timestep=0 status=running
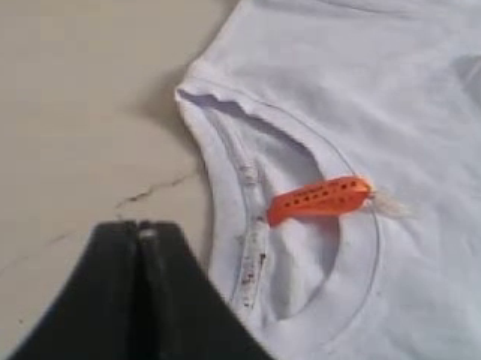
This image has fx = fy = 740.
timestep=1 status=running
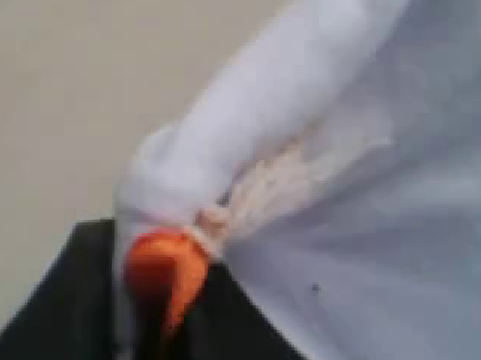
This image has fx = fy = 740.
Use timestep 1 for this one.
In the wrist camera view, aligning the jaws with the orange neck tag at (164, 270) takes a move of 0.002 m right and 0.017 m up.
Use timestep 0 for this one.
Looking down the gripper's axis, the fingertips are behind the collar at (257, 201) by 0.229 m.
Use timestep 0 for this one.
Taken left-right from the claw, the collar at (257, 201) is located 0.061 m right.
